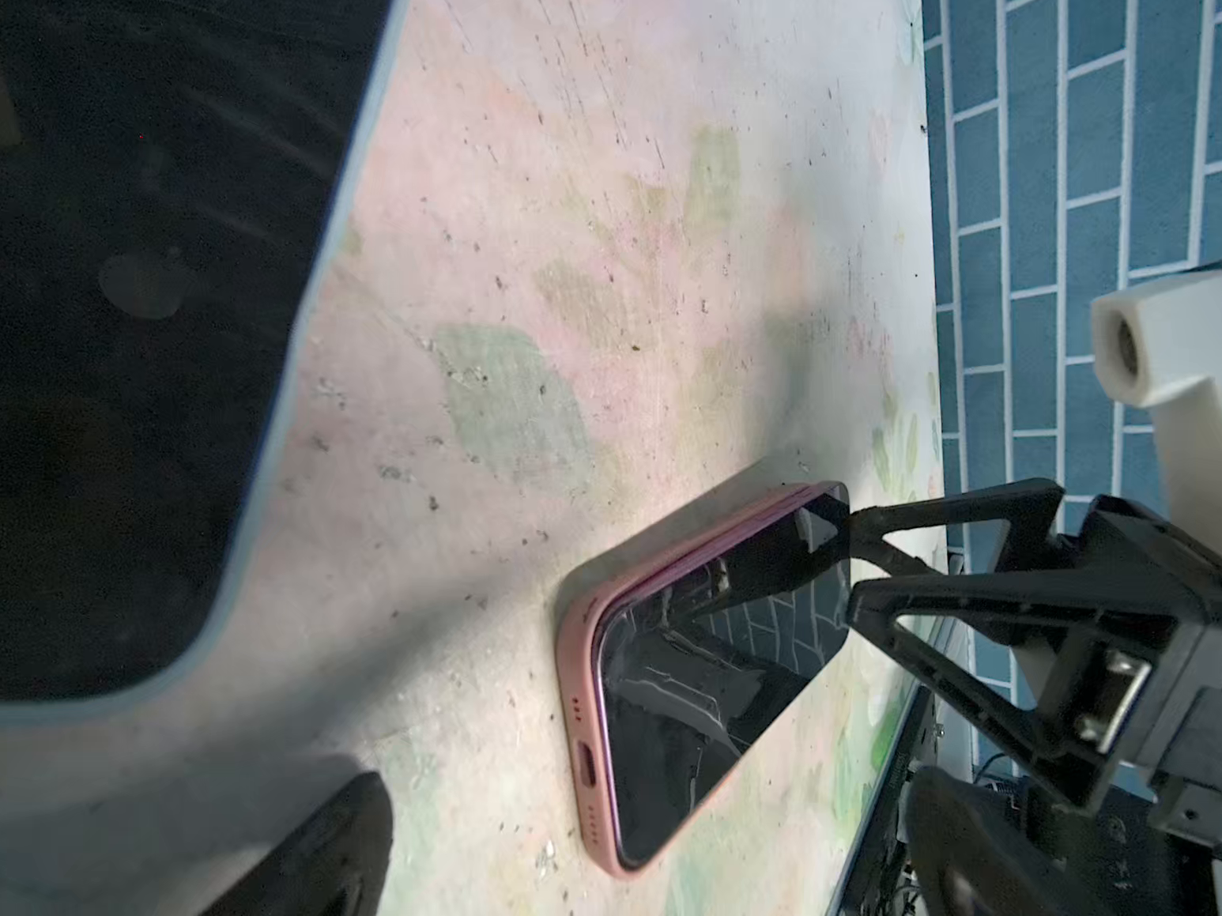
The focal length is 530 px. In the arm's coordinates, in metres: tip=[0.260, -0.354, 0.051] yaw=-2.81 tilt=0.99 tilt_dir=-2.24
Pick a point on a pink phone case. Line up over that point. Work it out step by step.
Pink phone case: pixel (746, 522)
Where the gripper would land: (499, 732)
Error right in the picture ≈ 0.094 m
Error up in the picture ≈ 0.039 m
Picture right, in the arm's axes = (cos(yaw), sin(yaw)) = (cos(-2.81), sin(-2.81)) = (-0.946, -0.326)
Picture up, in the arm's axes = (-sin(yaw), cos(yaw)) = (0.326, -0.946)
Move = error right × picture right + error up × picture up = 0.094 × (-0.946, -0.326) + 0.039 × (0.326, -0.946) = (-0.076, -0.068) m
Target = tip + move = (0.260, -0.354) + (-0.076, -0.068) = (0.184, -0.422) m
Distance to move = √((-0.076)² + (-0.068)²) = 0.102 m
Lined up to begin with (within 0.02 m)? 0.102 ≥ 0.02, so no
